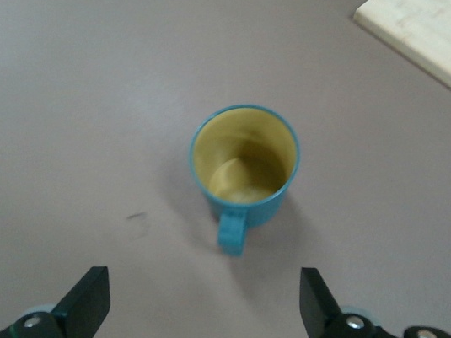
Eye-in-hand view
Cropping away the lower part of the picture bit by bit, which of the cup near column 244, row 152 or the small handle near column 233, row 228 is the last to remain? the cup
Suppose the image is a map with north at the top. Is the small handle near column 233, row 228 north of the cup near column 244, row 152? no
